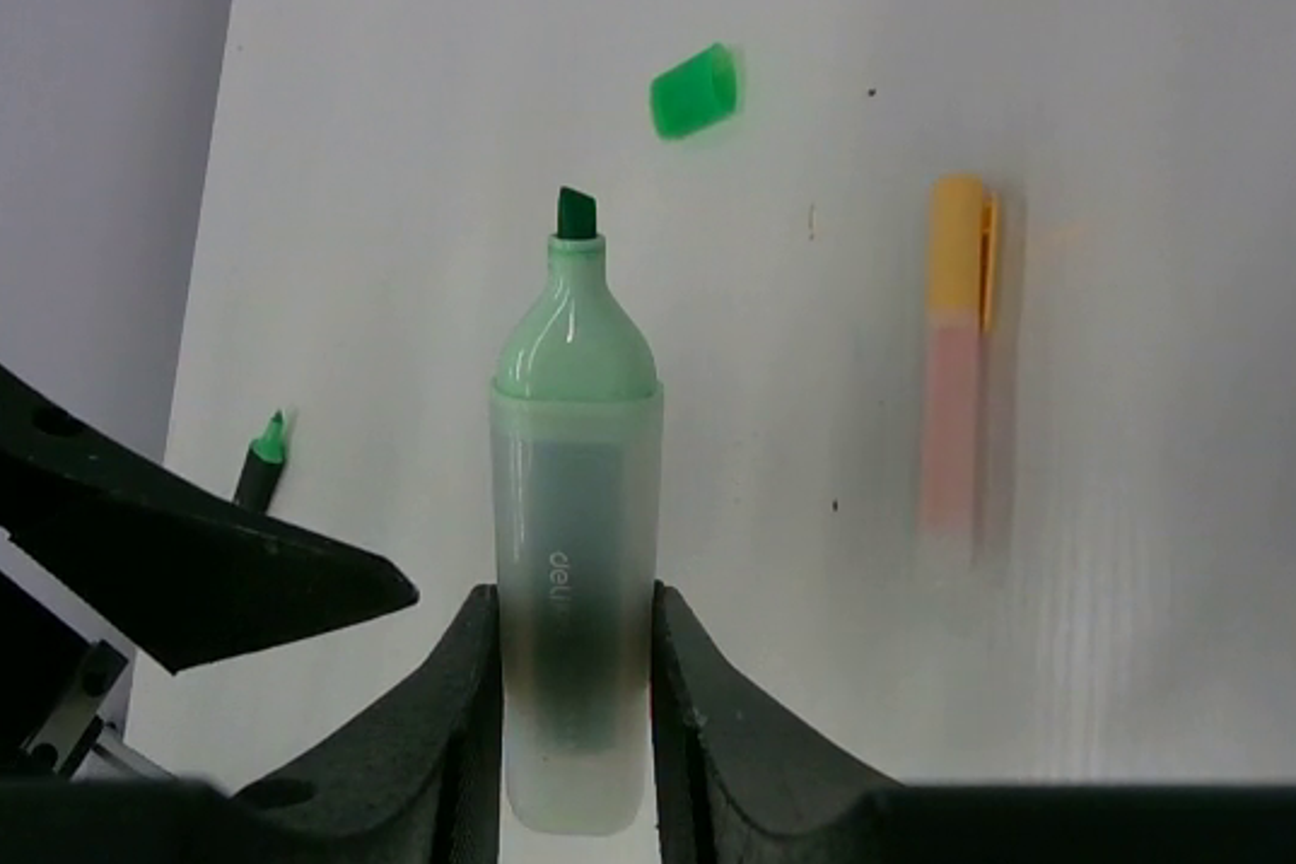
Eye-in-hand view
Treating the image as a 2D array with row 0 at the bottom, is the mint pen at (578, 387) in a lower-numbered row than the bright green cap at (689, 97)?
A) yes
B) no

A)

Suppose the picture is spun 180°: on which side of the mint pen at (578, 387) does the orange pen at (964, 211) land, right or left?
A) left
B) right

A)

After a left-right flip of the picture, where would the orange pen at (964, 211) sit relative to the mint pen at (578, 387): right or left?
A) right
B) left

B)

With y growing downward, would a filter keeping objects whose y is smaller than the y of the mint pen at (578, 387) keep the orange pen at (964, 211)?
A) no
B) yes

B)

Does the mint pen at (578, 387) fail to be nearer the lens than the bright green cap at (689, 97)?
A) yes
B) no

B)

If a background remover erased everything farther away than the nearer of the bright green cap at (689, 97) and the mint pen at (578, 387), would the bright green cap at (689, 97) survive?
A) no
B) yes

A)

